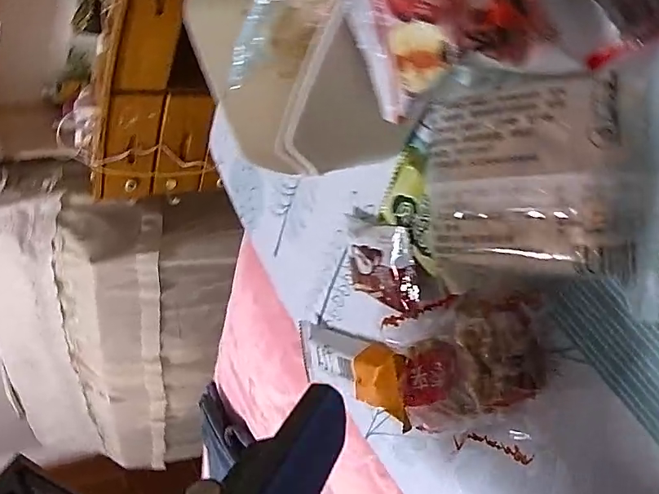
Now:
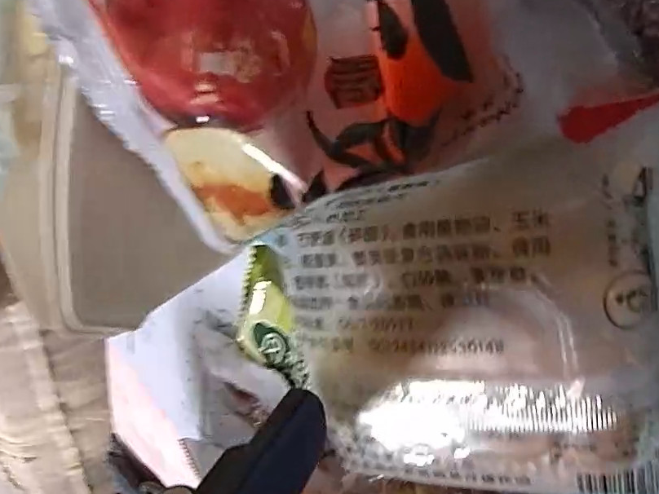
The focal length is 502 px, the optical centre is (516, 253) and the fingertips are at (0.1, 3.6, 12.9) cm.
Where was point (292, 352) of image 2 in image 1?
[417, 213]
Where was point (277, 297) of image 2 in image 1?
[416, 175]
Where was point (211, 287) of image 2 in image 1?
[365, 189]
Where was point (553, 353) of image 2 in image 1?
[562, 160]
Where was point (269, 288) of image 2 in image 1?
[412, 170]
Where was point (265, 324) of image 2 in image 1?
[403, 195]
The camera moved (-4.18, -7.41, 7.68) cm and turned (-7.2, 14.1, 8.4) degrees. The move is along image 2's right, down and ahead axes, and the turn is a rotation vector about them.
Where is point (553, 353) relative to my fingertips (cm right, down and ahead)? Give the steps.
Same point in image 1: (562, 160)
Lens distortion: small
With the camera's turn undone = (562, 160) rotated by (7.2, -14.1, -8.4) degrees = (418, 95)
Disparity in y = 95 − 353 = -258 px
Pixels from centre = 95 − 253 = -158 px
Depth = (focal length × move down − pixels from centre × move ahead) / disparity = (502 × (-7.41) − (-158) × 7.68) / (-258) = (-3719.82 − (-1213.44)) / (-258) = -2506.38 / (-258) = 9.7 cm
Right of the camera = (x − centre x) × depth / focal length = (553 − 516) × 9.7 / 502 = 0.7 cm
Down from the camera = (y − centre y) × depth / focal length = (353 − 253) × 9.7 / 502 = 1.9 cm
Offset = (right, down, depth) − fingertips = (0.7, 1.9, 9.7) − (0.1, 3.6, 12.9) = (0.6, -1.7, -3.2) cm
Would closing now pinch that exact spot? no
